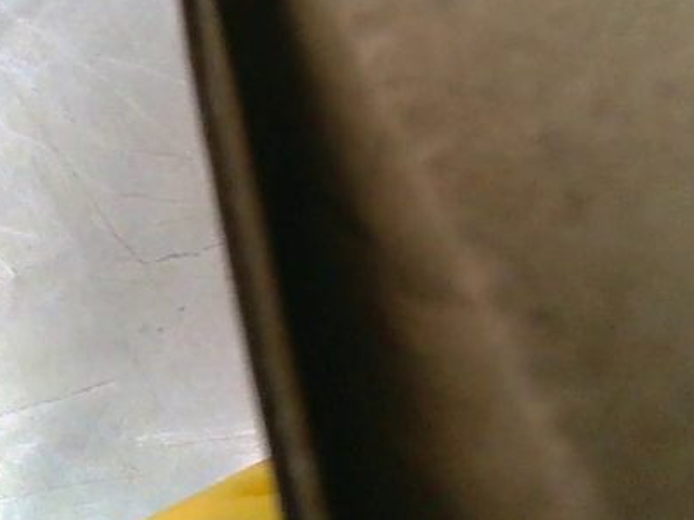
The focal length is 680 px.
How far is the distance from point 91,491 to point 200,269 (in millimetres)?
105

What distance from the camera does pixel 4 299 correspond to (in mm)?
258

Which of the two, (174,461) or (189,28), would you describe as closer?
(189,28)

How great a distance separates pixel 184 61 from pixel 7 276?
107 mm

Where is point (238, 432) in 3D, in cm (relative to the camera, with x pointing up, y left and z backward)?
(-7.4, 4.7, -29.4)

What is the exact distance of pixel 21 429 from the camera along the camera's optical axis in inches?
10.68

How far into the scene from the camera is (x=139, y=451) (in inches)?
11.23

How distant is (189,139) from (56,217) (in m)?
0.06

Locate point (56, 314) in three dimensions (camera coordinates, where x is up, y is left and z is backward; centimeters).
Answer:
(-2.1, 11.4, -26.4)

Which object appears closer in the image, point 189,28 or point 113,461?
point 189,28

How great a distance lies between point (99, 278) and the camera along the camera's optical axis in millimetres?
265

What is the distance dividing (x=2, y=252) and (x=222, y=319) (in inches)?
3.48

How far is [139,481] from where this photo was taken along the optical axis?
0.29 metres

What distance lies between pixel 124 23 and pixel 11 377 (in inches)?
5.68

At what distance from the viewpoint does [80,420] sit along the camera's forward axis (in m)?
0.28

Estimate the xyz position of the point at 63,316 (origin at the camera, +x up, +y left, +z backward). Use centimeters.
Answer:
(-2.2, 11.2, -26.5)

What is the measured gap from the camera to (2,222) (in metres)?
0.25

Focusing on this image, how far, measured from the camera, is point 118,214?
0.26 metres

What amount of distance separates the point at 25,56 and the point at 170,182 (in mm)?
69

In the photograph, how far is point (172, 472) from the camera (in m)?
0.29
